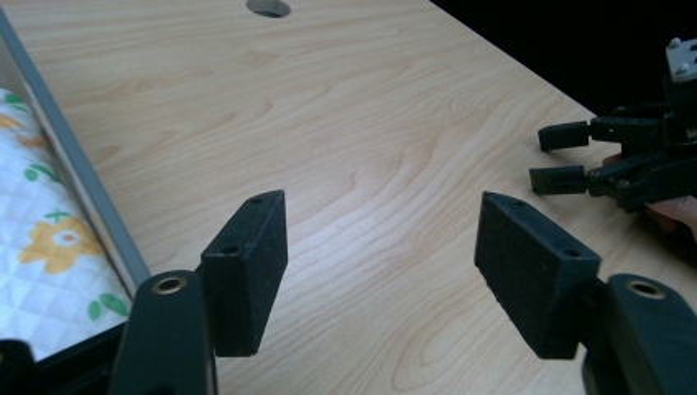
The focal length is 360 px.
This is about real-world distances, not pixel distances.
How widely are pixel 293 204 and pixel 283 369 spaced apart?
0.335 feet

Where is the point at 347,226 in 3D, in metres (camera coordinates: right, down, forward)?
(0.000, 0.020, 0.239)

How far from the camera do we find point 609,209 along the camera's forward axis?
1.027 ft

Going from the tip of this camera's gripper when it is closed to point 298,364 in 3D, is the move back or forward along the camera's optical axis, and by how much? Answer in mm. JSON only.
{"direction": "forward", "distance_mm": 68}

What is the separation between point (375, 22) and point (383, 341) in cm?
37.9

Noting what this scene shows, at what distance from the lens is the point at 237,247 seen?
0.235ft

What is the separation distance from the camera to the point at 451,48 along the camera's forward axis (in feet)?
1.44

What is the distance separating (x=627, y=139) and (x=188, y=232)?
34.3cm

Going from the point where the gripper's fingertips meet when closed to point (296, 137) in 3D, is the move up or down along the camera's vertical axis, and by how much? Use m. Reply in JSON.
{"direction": "up", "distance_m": 0.053}

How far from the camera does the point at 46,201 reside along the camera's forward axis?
0.16 metres

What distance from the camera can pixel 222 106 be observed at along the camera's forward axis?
28.3 centimetres

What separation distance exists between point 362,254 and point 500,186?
0.480 feet

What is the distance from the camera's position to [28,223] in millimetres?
156

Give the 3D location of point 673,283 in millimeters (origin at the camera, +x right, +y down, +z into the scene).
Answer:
(255, 68, 277)

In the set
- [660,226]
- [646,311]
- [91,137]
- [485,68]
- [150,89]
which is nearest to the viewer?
[646,311]

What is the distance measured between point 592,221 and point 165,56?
0.39m

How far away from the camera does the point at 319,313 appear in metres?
0.20

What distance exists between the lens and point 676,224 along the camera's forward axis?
285 mm

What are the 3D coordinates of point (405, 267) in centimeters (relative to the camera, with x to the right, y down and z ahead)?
(3.7, 4.5, 22.9)

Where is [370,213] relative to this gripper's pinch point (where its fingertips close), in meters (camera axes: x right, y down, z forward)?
(0.006, 0.005, 0.137)

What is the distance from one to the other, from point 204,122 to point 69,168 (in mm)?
142

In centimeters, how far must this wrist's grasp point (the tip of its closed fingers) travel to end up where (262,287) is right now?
4.7

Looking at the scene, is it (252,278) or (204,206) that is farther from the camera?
(204,206)

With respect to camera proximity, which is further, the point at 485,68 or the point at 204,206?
the point at 485,68

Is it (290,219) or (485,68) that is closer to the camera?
(290,219)

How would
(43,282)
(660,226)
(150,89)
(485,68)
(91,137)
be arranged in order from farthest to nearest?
(485,68)
(660,226)
(150,89)
(91,137)
(43,282)

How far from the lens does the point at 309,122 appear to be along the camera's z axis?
0.29m
